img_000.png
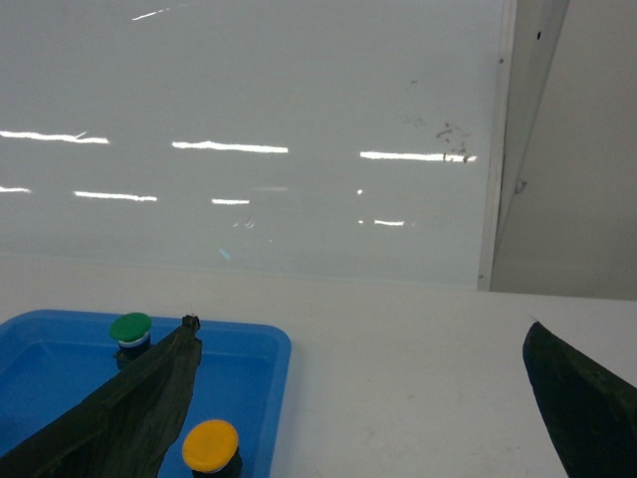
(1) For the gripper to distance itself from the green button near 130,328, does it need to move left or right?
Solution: right
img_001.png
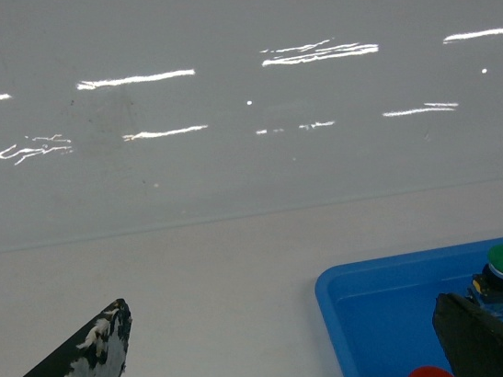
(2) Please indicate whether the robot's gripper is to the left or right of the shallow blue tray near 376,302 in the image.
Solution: left
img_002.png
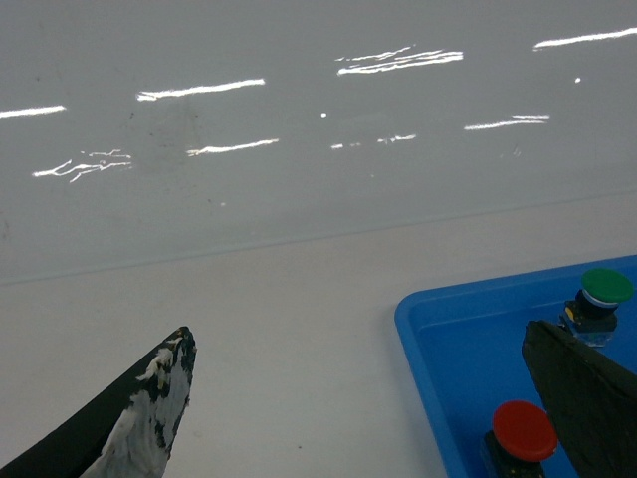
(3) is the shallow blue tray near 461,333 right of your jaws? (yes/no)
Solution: yes
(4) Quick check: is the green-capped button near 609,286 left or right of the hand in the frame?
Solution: right
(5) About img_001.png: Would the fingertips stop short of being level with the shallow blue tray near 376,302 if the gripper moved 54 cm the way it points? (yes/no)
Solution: no
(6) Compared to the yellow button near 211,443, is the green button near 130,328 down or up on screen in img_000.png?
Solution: up
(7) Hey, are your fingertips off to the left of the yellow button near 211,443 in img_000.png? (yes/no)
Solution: no
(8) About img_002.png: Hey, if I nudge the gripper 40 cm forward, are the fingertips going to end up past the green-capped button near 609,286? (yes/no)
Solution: yes
